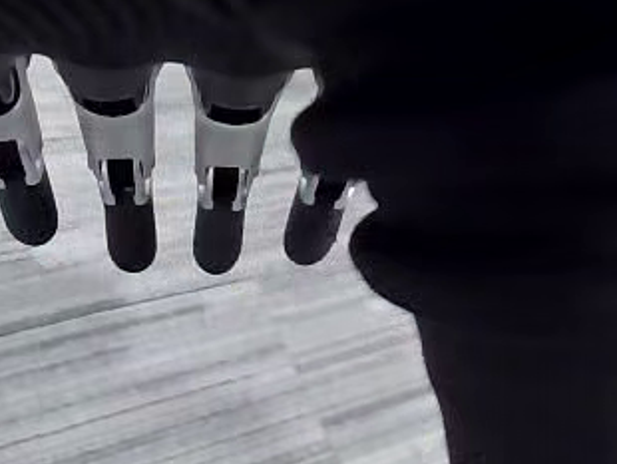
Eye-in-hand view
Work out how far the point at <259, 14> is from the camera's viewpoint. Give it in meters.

I'd estimate 0.070 meters.

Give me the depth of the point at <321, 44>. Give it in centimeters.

Roughly 7.0 centimeters from the viewpoint.

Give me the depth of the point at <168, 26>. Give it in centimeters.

Somewhere near 7.6 centimeters.

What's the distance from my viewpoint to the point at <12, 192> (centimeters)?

Roughly 14.5 centimeters from the viewpoint.

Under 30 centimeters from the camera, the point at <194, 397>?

no

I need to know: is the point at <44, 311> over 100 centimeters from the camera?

no

